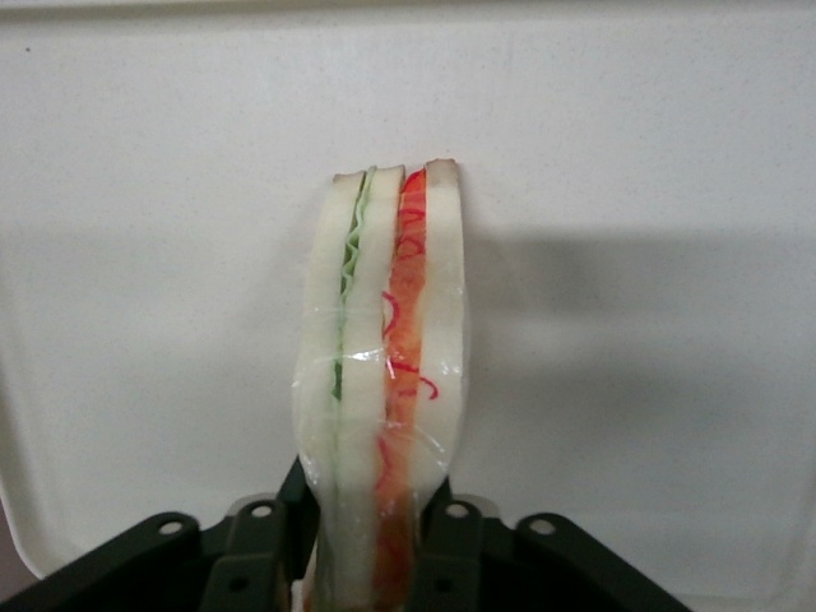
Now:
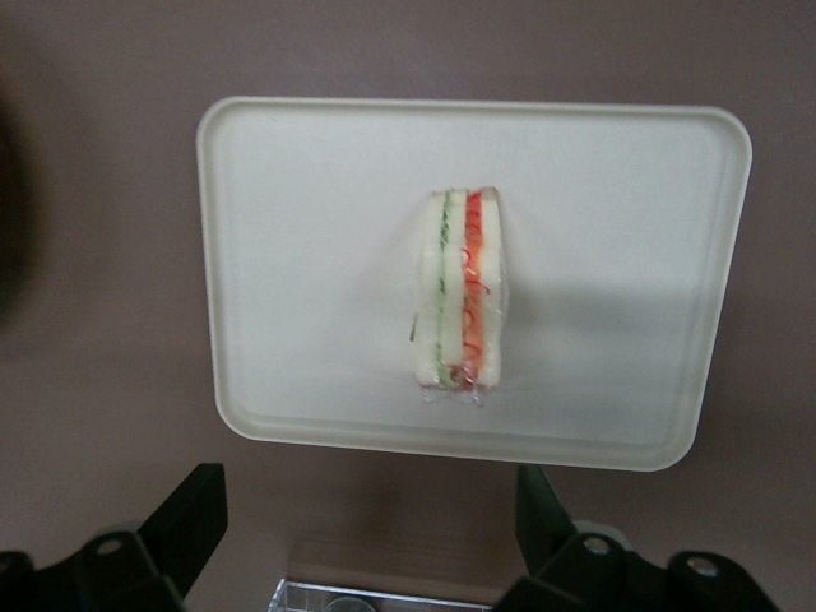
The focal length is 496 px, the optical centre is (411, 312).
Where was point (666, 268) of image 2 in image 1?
[790, 301]
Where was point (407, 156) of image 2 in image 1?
[283, 108]
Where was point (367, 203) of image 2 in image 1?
[222, 202]
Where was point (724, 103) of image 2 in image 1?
out of view
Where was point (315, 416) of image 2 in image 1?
hidden
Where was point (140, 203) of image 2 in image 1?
out of view
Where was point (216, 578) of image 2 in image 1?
out of view
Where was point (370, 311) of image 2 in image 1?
[250, 392]
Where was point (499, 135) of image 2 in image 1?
[457, 56]
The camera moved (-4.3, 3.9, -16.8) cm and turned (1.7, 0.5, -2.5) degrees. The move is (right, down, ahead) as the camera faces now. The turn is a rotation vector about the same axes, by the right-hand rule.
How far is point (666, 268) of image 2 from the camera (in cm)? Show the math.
Match in image 1: (790, 301)
Lens distortion: small
With the camera's turn undone = (790, 301) rotated by (-1.7, -0.5, 2.5) degrees = (783, 332)
Disparity in x = 783 - 666 = 117 px
Pixels from centre = 783 - 411 = 372 px
Depth = (focal length * move right - pixels from centre * move ahead) / disparity = (496 * (-4.3) - 372 * (-16.8)) / 117 = (-2132.8 - (-6249.6)) / 117 = 4116.8 / 117 = 35.2 cm
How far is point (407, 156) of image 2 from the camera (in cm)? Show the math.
Match in image 1: (283, 108)
Lens distortion: small
With the camera's turn undone = (283, 108) rotated by (-1.7, -0.5, 2.5) degrees = (289, 119)
Disparity in x = 289 - 407 = -118 px
Pixels from centre = 289 - 411 = -122 px
Depth = (focal length * move right - pixels from centre * move ahead) / disparity = (496 * (-4.3) - (-122) * (-16.8)) / (-118) = (-2132.8 - 2049.6) / (-118) = -4182.4 / (-118) = 35.4 cm
